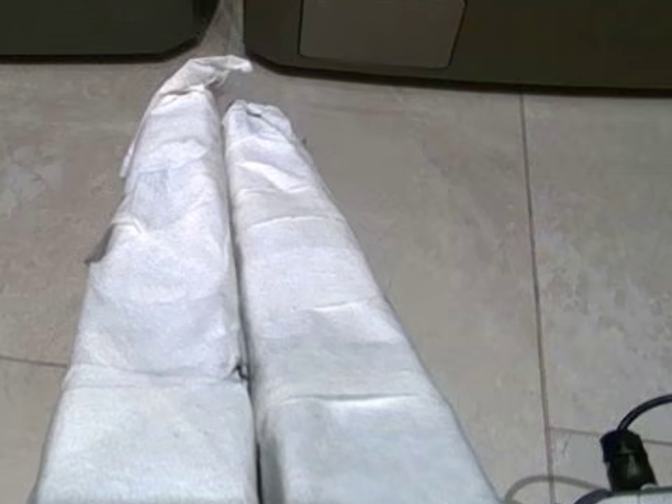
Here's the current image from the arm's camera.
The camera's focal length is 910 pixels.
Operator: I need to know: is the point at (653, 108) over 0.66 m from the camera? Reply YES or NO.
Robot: YES.
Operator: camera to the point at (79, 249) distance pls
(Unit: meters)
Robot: Roughly 0.925 m.
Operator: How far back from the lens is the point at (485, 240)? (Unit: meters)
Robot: Roughly 0.974 m.
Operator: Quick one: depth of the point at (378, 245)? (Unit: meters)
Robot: Roughly 0.959 m.
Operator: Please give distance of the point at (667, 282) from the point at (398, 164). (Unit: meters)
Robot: Roughly 0.278 m.
